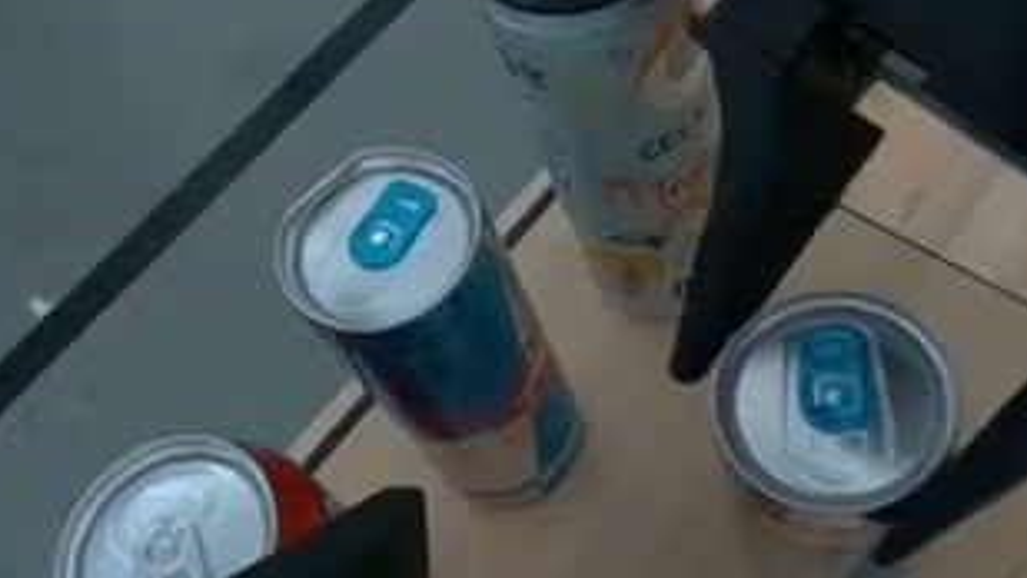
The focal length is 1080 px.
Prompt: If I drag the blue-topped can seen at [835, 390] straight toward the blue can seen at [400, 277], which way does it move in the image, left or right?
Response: Left.

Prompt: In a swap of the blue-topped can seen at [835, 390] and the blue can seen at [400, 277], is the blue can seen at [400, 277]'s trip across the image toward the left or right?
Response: Right.

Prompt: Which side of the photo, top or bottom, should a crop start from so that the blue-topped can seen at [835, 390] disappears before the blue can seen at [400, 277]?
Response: Bottom.

